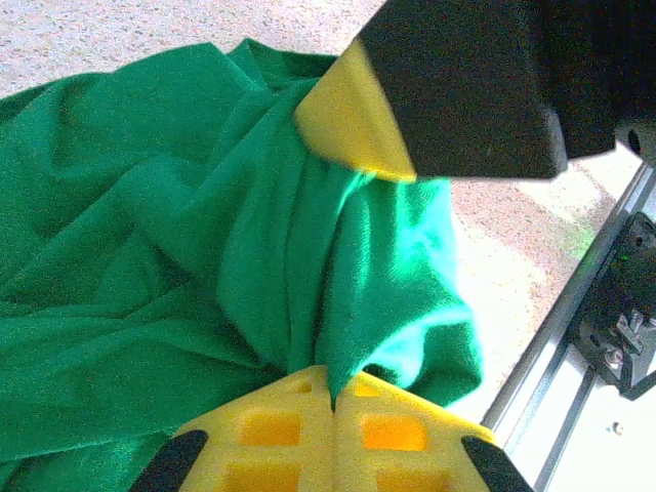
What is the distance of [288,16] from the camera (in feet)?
1.086

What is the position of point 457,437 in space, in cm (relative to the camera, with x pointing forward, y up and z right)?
(6.2, -3.0, 2.0)

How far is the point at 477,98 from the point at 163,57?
7.26 inches

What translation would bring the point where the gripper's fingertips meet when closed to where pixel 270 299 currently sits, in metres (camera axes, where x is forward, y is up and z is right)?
(0.030, 0.018, -0.019)

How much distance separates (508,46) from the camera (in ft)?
0.251

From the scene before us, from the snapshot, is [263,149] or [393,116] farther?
[263,149]

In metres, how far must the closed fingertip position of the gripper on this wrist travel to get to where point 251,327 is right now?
0.042

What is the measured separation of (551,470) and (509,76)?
0.911 ft

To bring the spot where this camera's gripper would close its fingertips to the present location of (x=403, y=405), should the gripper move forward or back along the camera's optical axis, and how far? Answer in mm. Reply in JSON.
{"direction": "back", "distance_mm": 21}

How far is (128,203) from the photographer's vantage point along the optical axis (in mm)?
162

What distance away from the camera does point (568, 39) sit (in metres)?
0.079

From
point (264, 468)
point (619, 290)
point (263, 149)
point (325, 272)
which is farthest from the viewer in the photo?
point (619, 290)

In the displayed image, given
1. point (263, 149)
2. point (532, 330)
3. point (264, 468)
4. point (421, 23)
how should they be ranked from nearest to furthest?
point (264, 468) → point (421, 23) → point (263, 149) → point (532, 330)

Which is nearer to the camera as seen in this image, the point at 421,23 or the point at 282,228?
the point at 421,23

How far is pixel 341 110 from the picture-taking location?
10.0 cm

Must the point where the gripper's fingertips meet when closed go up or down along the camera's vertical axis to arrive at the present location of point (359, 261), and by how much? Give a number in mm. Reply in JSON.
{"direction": "up", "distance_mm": 30}

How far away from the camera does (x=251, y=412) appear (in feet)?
0.231

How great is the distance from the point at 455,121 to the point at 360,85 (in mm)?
23

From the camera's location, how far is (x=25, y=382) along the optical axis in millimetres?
134

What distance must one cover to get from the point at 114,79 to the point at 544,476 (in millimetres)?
341

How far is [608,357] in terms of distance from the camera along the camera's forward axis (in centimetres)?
30.3

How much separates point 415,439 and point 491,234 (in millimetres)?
281

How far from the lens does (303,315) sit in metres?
0.109

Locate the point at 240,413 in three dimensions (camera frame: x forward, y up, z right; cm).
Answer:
(6.9, -2.9, -1.5)

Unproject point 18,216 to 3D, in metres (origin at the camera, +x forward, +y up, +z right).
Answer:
(0.168, 0.012, -0.132)

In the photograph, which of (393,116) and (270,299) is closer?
(393,116)

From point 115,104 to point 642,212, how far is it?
480 mm
